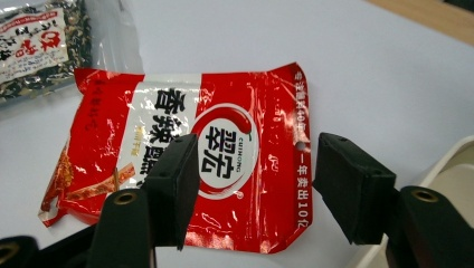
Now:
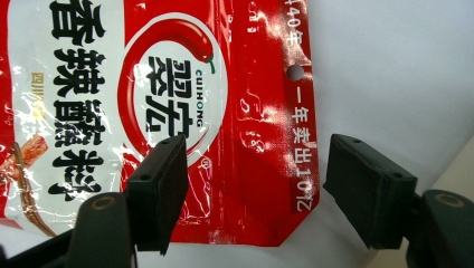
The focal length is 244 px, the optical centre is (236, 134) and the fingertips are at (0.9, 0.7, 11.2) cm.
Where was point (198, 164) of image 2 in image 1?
[235, 195]
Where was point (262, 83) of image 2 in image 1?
[280, 149]
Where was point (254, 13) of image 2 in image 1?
[278, 110]
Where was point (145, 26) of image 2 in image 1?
[210, 108]
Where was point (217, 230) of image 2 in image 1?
[240, 240]
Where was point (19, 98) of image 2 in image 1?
[125, 141]
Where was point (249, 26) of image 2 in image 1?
[275, 117]
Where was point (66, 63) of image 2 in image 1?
[158, 123]
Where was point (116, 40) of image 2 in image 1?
[191, 114]
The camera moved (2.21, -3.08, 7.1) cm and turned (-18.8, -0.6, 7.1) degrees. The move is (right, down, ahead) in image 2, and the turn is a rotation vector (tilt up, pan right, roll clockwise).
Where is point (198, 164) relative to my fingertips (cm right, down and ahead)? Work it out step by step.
In image 1: (235, 195)
Lens distortion: small
Corrected for the turn = (235, 195) rotated by (18.8, 0.6, -7.1) degrees = (240, 113)
Parallax in y = 113 - 164 = -51 px
Pixels from centre = 113 - 134 = -21 px
Depth = (focal length * move down - pixels from centre * move ahead) / parallax = (244 * (-3.08) - (-21) * 7.1) / (-51) = (-751.52 - (-149.1)) / (-51) = -602.42 / (-51) = 11.8 cm
Right of the camera = (x - centre x) * depth / focal length = (198 - 236) * 11.8 / 244 = -1.8 cm
Down from the camera = (y - centre y) * depth / focal length = (164 - 134) * 11.8 / 244 = 1.5 cm
From the fingertips = (right, down, depth) - fingertips = (-1.8, 1.5, 11.8) - (0.9, 0.7, 11.2) = (-2.7, 0.8, 0.6) cm
Would the fingertips close on that exact spot? maybe
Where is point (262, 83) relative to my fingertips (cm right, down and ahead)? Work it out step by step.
In image 1: (280, 149)
Lens distortion: small, but the shift is too small to rely on once the turn is undone
Depth: about 11.8 cm
Right of the camera = (x - centre x) * depth / focal length = (262 - 236) * 11.8 / 244 = 1.3 cm
Down from the camera = (y - centre y) * depth / focal length = (83 - 134) * 11.8 / 244 = -2.5 cm
From the fingertips = (right, down, depth) - fingertips = (1.3, -2.5, 11.8) - (0.9, 0.7, 11.2) = (0.4, -3.2, 0.6) cm
Would the fingertips close on that exact spot? no
